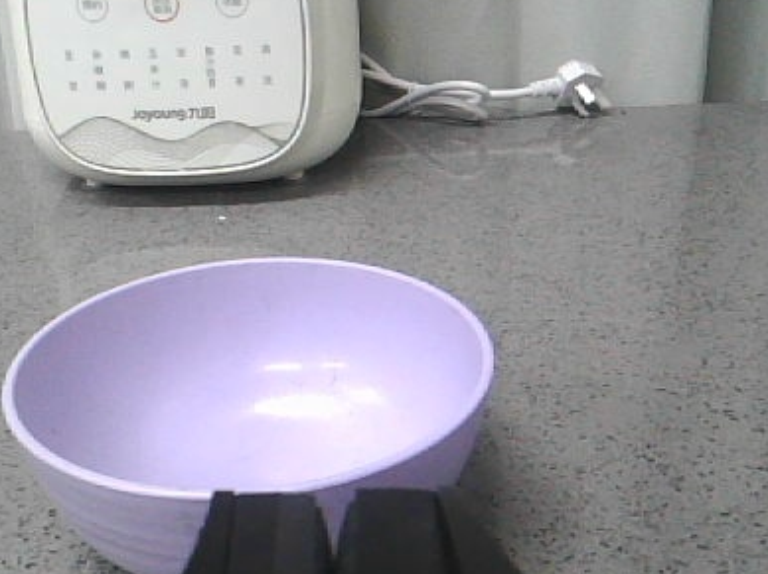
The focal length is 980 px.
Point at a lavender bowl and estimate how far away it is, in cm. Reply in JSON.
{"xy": [261, 373], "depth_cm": 32.6}
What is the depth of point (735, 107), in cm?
69.5
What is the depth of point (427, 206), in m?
0.54
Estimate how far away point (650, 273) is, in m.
0.45
